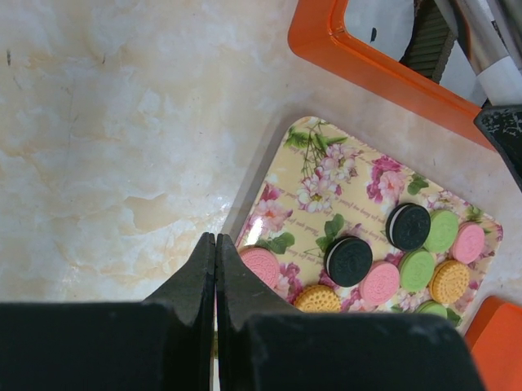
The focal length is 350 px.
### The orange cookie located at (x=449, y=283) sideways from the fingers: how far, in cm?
right 24.5 cm

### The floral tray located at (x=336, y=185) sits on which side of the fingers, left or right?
right

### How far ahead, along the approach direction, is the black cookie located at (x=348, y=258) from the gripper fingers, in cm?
7.7 cm

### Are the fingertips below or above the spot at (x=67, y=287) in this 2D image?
above

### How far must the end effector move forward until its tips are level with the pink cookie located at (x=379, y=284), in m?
0.072 m

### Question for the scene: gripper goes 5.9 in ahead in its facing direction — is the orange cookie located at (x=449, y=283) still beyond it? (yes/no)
no

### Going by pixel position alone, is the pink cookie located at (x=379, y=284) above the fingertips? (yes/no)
no

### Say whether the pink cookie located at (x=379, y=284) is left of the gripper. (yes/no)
no

